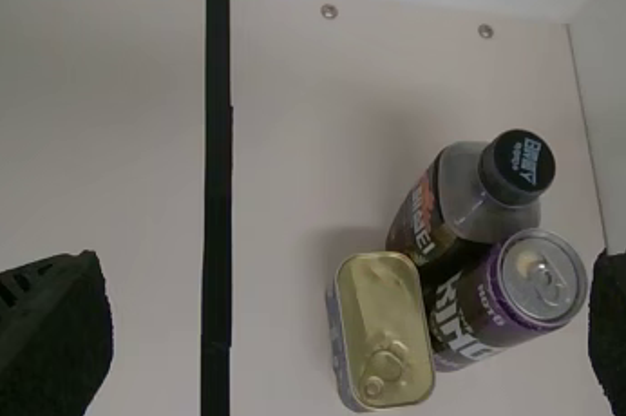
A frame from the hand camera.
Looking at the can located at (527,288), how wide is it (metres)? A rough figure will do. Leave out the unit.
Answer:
0.05
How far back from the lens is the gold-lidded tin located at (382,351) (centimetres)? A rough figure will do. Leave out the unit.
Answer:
45
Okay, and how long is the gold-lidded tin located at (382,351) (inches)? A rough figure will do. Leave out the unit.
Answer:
4
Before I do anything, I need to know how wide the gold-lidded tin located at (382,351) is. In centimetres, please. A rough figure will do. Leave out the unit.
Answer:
6
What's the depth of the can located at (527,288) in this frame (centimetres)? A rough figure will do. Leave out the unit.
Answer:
38
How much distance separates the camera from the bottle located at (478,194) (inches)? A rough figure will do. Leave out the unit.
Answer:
16
